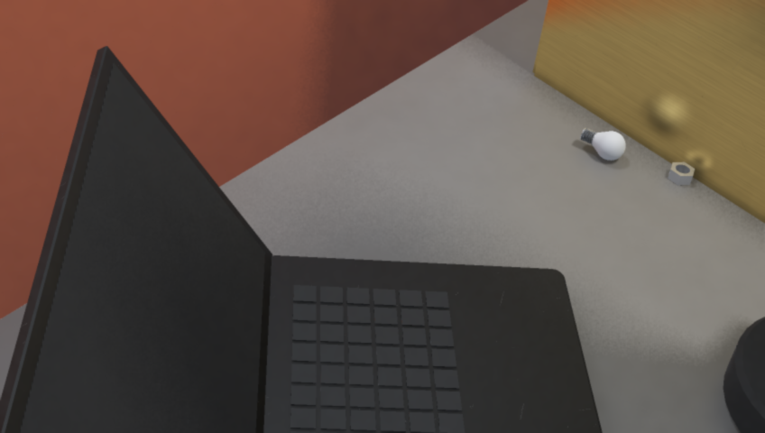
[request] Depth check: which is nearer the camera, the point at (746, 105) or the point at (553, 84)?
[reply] The point at (746, 105).
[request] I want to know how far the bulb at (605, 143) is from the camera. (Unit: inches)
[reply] 38.7 inches.
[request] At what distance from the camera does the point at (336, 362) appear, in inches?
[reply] 30.1 inches.
